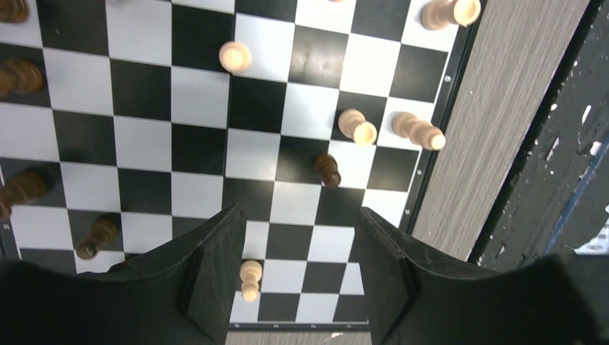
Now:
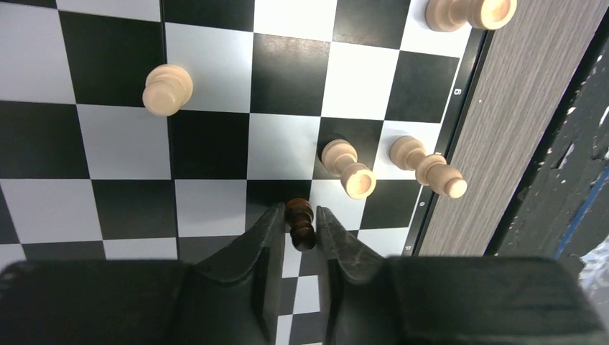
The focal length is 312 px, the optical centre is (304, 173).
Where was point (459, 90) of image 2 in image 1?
[449, 78]
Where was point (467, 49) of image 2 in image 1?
[454, 46]
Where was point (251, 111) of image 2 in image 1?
[288, 81]
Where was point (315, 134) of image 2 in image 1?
[334, 104]
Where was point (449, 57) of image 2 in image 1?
[440, 51]
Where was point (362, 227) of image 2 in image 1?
[368, 187]
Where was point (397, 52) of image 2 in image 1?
[399, 44]
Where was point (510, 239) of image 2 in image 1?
[504, 223]
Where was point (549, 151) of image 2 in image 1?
[536, 142]
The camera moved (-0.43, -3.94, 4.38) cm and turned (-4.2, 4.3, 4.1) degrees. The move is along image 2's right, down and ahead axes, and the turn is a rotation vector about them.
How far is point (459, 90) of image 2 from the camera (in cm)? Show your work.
Match in image 1: (449, 78)
Lens distortion: small
Corrected for the turn = (449, 78) rotated by (4.2, -4.3, -4.1) degrees = (417, 46)
Shift in y = 46 - 90 = -44 px
Pixels from centre = 46 - 173 = -127 px
Depth = (focal length × move down - pixels from centre × move ahead) / shift = (312 × (-3.94) - (-127) × 4.38) / (-44) = (-1229.28 - (-556.26)) / (-44) = -673.02 / (-44) = 15.3 cm
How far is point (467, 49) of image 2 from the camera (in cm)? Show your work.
Match in image 1: (454, 46)
Lens distortion: small
Corrected for the turn = (454, 46) rotated by (4.2, -4.3, -4.1) degrees = (420, 13)
Shift in x = 420 - 467 = -47 px
Pixels from centre = 420 - 304 = 116 px
Depth = (focal length × move right - pixels from centre × move ahead) / shift = (312 × (-0.43) - 116 × 4.38) / (-47) = (-134.16 - 508.08) / (-47) = -642.24 / (-47) = 13.7 cm
